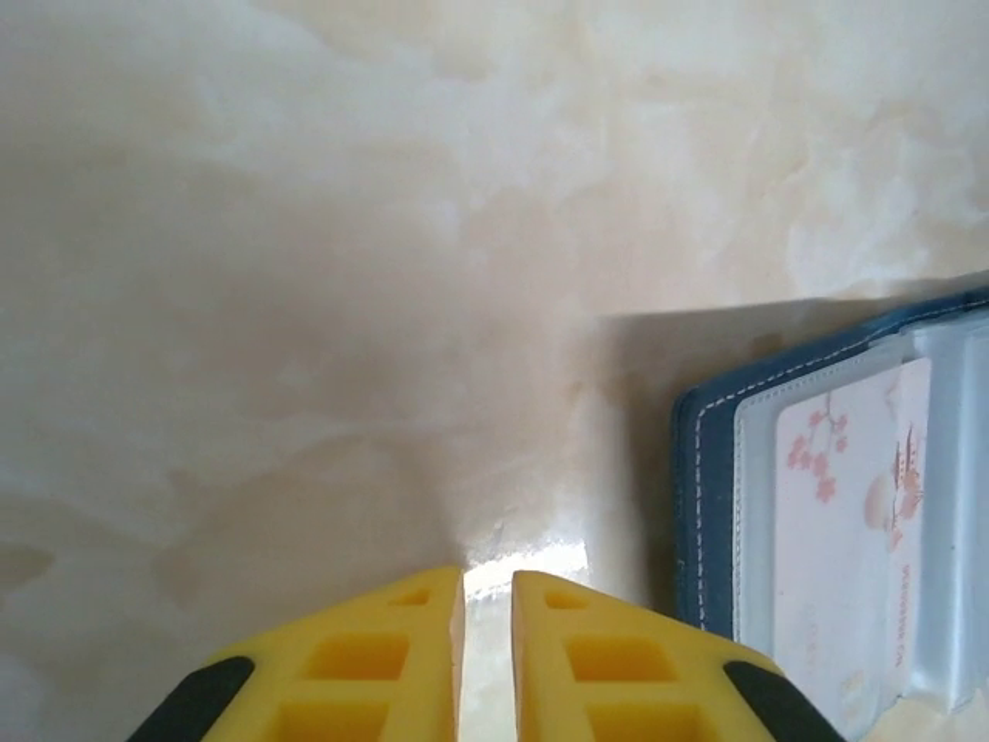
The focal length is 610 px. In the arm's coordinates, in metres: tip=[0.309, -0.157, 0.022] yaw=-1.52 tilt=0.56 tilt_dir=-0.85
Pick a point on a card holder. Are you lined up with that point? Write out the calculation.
Card holder: pixel (904, 611)
Where the gripper would land: (463, 572)
Error right in the picture ~ 0.110 m
Error up in the picture ~ -0.027 m
Picture right, in the arm's axes = (cos(yaw), sin(yaw)) = (cos(-1.52), sin(-1.52)) = (0.051, -0.999)
Picture up, in the arm's axes = (-sin(yaw), cos(yaw)) = (0.999, 0.051)
Move = error right * picture right + error up * picture up = 0.110 * (0.051, -0.999) + (-0.027) * (0.999, 0.051) = (-0.021, -0.111) m
Target = tip + move = (0.309, -0.157) + (-0.021, -0.111) = (0.288, -0.268) m
Length of the move = sqrt((-0.021)**2 + (-0.111)**2) = 0.113 m
Lined up (within 0.02 m)? 0.113 >= 0.02, so no
